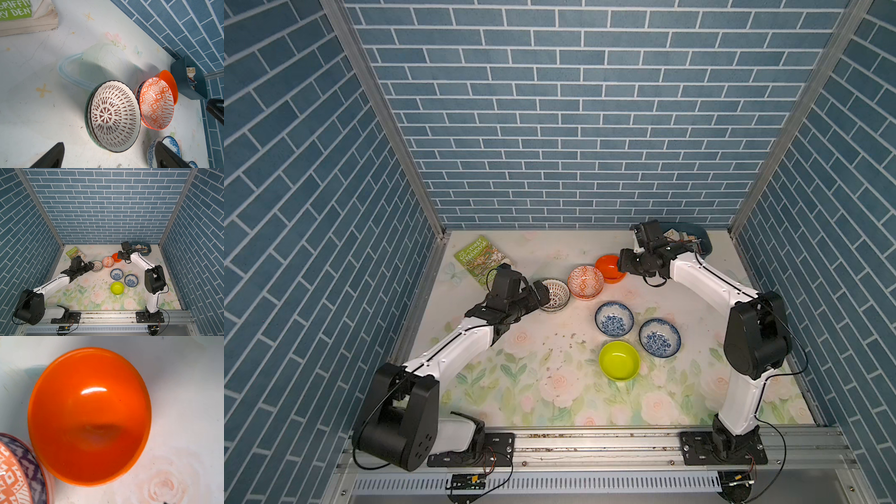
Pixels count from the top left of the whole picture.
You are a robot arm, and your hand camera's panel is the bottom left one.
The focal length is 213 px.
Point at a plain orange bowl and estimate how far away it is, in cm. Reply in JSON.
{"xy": [90, 415], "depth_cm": 23.1}
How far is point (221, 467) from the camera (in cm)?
19.9
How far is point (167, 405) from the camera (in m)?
0.219
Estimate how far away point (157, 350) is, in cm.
23.0
